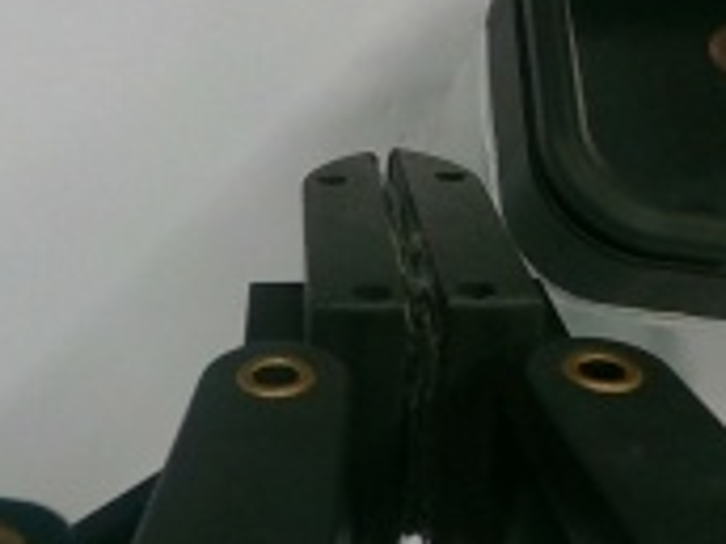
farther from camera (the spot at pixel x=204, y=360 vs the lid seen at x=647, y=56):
spot at pixel x=204, y=360
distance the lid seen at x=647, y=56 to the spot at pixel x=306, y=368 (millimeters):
98
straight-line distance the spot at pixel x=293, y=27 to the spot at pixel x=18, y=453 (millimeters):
135
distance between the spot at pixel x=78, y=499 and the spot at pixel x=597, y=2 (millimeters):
136
